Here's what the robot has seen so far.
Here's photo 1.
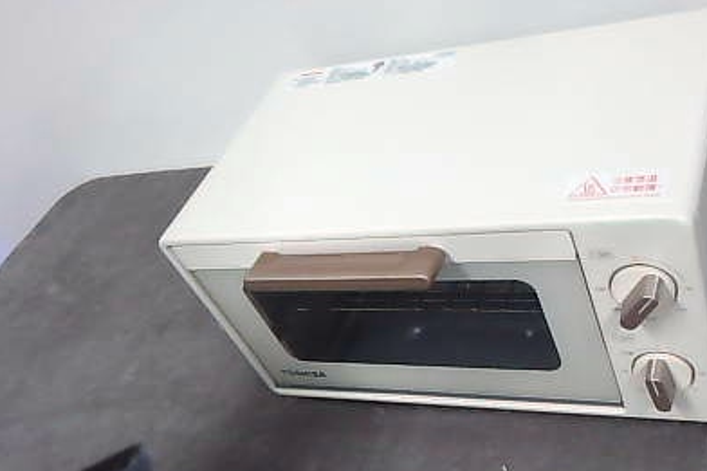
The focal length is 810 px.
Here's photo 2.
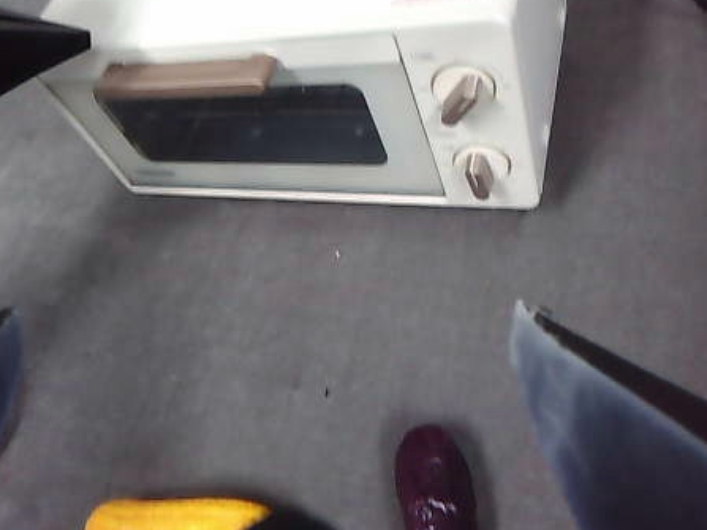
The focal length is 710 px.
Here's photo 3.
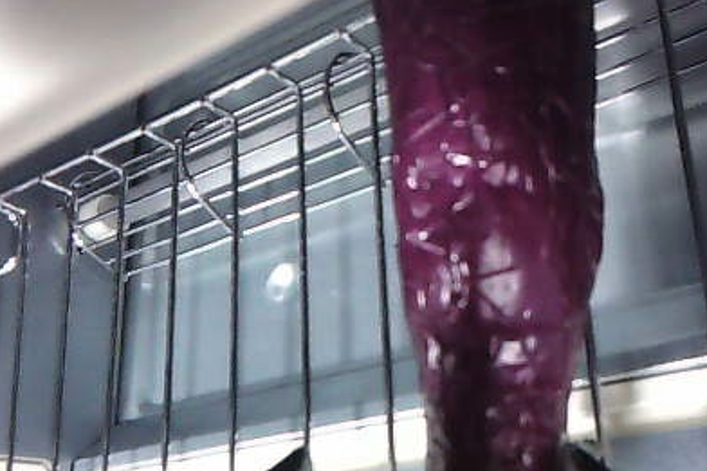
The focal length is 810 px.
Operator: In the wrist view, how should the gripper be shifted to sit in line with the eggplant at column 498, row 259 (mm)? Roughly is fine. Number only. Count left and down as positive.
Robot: -8, -40
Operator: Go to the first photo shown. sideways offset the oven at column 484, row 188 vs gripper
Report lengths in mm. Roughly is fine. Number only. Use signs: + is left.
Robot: -26
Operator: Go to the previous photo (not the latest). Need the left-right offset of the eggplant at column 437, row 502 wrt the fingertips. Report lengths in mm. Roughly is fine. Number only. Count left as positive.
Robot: -90
